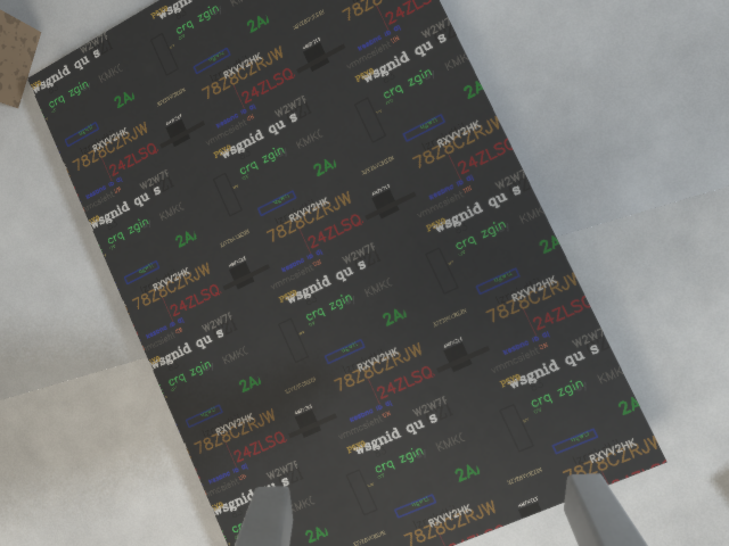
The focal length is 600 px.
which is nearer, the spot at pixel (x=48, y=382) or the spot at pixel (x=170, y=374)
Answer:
spot at pixel (x=170, y=374)
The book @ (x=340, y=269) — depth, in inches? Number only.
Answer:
8.9
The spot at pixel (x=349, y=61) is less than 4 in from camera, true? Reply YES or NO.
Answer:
NO
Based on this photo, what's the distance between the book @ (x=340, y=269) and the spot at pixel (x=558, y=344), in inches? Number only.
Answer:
3.3
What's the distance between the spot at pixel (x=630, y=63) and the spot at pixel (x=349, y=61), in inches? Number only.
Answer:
4.3
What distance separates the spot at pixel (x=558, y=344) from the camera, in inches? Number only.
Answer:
8.3
